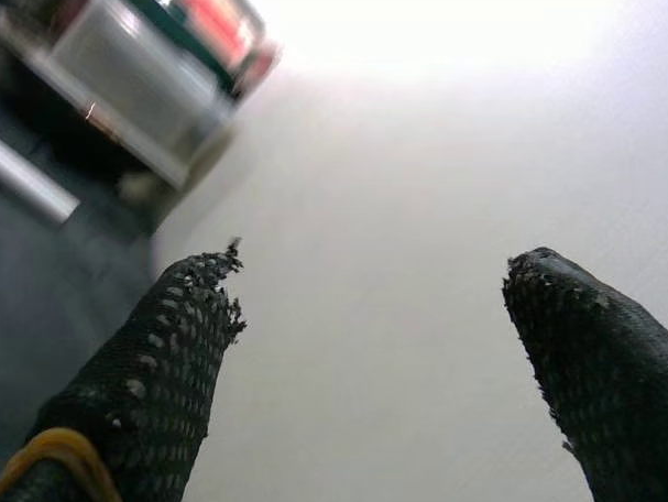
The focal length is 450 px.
1. Depth estimate for the spot at (x=174, y=405), please.
0.067 m
2. hey which is further back, the spot at (x=581, y=90) or the spot at (x=141, y=109)
the spot at (x=141, y=109)
3. Please tell me the depth of the spot at (x=626, y=192) as seen from the camera.
0.290 m
4. The spot at (x=644, y=471) — depth?
0.063 m
